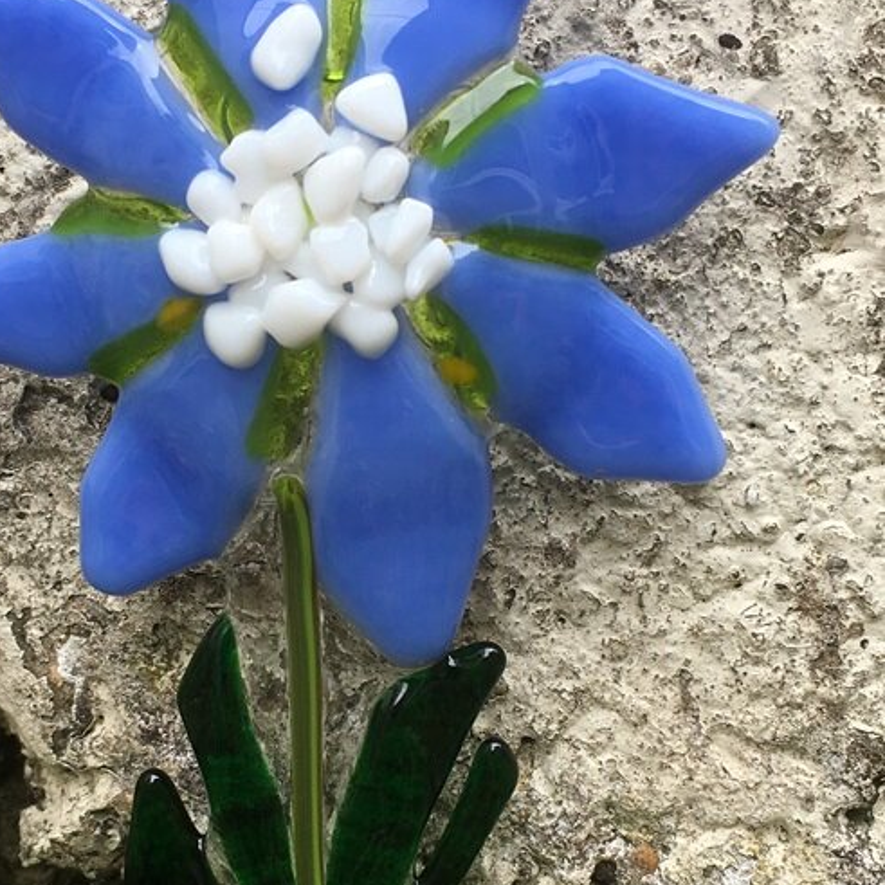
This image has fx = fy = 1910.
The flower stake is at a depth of 30.6 centimeters.
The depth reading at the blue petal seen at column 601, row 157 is 29.5 centimeters.
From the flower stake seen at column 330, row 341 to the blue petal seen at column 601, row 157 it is 5.1 centimeters.
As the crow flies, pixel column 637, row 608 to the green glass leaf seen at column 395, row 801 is 5.5 centimeters.
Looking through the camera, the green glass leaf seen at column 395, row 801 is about 33.2 centimeters away.
